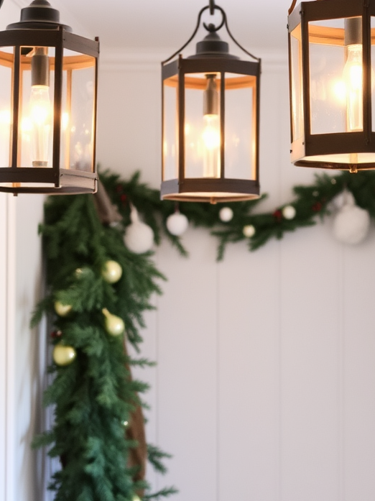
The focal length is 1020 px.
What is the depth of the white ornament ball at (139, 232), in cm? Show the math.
Edges: (135, 207), (135, 252)
True span ~ 16.3 cm
Span in pixels = 252 - 207 = 45 px
Distance from the camera = focal length * true span / span in pixels = 1020 * 16.3 / 45 = 369.5 cm
